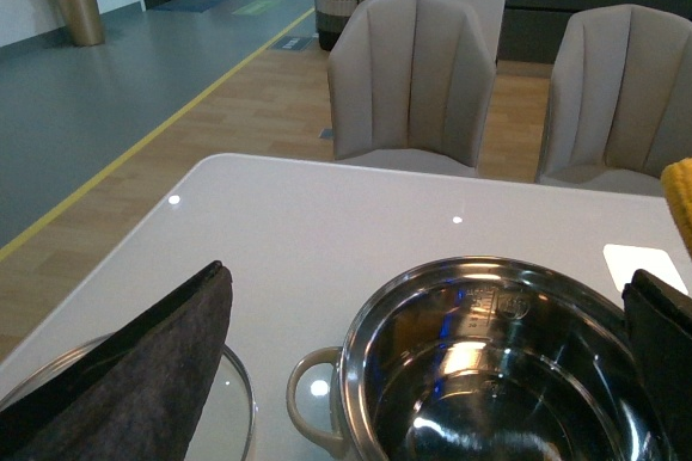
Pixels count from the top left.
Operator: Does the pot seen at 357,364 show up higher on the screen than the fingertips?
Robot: No.
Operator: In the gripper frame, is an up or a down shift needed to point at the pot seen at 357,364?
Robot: You'd move down.
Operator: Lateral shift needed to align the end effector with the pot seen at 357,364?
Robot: It's 2.5 cm left.
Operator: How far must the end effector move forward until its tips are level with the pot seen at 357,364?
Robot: Approx. 15.0 cm.
